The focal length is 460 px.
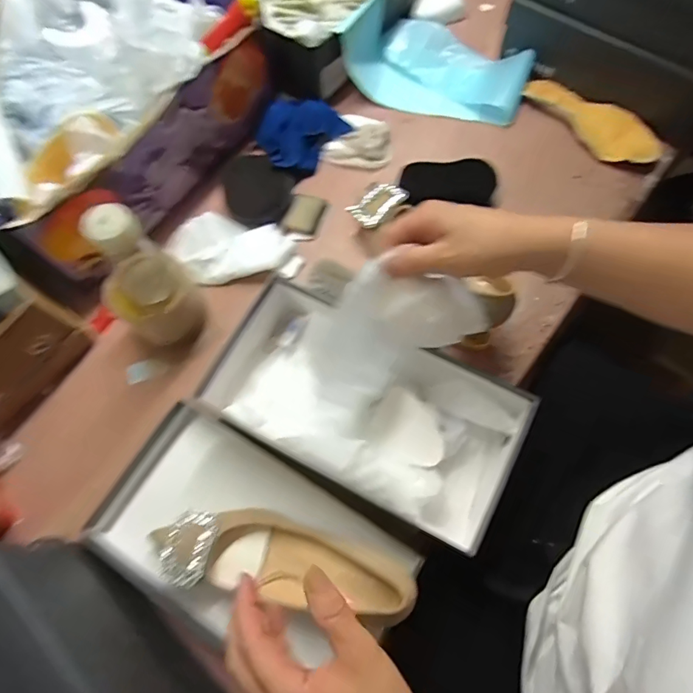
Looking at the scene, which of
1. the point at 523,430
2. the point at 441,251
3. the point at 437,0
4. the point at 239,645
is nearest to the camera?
the point at 239,645

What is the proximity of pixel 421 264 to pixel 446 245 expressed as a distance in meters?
0.024

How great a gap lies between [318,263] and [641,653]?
45.4cm

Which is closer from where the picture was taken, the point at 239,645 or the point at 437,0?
the point at 239,645

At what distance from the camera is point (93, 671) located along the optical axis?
12.06 inches

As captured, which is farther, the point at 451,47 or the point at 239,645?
the point at 451,47

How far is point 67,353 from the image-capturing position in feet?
1.742

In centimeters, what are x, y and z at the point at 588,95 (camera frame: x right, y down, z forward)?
(34.0, -35.3, 64.0)

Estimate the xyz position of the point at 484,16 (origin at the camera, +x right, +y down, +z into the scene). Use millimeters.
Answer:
(214, -511, 707)

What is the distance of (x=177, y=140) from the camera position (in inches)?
21.24

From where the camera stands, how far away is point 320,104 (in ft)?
2.046

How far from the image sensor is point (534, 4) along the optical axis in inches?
23.71

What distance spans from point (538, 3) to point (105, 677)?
0.844m

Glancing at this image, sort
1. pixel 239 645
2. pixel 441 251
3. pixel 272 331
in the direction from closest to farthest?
1. pixel 239 645
2. pixel 441 251
3. pixel 272 331

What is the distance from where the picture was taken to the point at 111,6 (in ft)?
1.793

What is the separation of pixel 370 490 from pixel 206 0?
63.3 cm

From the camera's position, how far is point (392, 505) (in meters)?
0.405

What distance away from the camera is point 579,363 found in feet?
1.901

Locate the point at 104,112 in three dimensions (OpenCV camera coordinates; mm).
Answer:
(-286, -275, 538)

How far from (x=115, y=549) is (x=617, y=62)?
819mm

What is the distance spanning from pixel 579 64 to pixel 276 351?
560 mm

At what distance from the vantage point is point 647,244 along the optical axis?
0.344 metres

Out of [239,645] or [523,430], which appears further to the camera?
[523,430]
